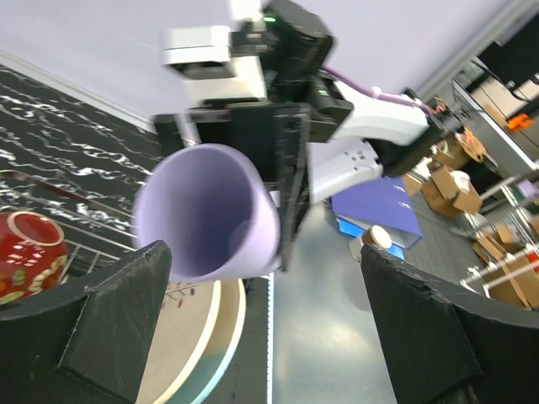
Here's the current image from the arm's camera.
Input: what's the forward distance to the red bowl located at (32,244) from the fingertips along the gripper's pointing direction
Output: Roughly 117 mm
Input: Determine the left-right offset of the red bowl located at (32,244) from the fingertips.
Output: 264 mm to the left
